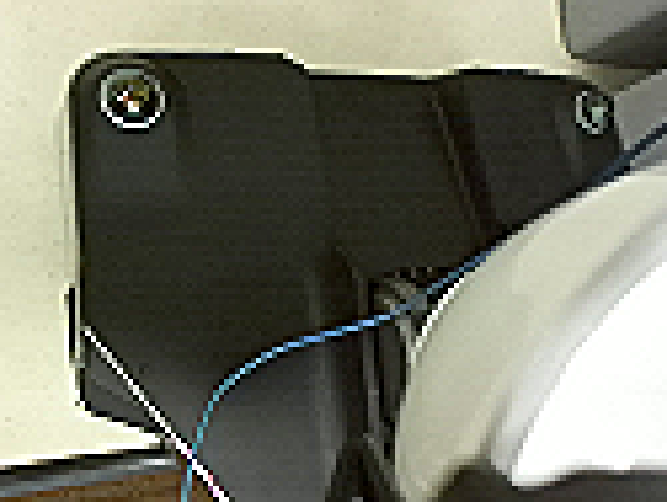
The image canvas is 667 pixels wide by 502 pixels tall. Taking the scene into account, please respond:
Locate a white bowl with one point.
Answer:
[610,349]

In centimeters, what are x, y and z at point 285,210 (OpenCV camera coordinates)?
(-4.5, -3.7, 44.8)

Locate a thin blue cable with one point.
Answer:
(301, 344)

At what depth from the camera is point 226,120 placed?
0.454m

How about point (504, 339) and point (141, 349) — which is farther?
point (141, 349)

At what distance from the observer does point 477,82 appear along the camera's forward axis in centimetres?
58.1

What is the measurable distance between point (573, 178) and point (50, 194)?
0.682 m

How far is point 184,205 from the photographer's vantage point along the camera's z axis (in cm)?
42.3

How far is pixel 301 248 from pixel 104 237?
16.9cm

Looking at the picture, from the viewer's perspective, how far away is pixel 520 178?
0.572 metres

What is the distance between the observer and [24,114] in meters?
0.651

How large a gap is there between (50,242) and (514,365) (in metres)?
0.665

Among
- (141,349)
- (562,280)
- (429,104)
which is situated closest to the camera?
(562,280)

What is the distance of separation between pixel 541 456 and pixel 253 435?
0.946 ft

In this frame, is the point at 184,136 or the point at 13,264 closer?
the point at 184,136

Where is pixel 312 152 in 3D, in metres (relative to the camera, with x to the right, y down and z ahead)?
(-0.021, -0.096, 0.472)

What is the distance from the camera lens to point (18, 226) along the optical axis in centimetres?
63.6

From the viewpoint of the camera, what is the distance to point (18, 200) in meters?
0.639

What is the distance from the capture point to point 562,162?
0.602 meters
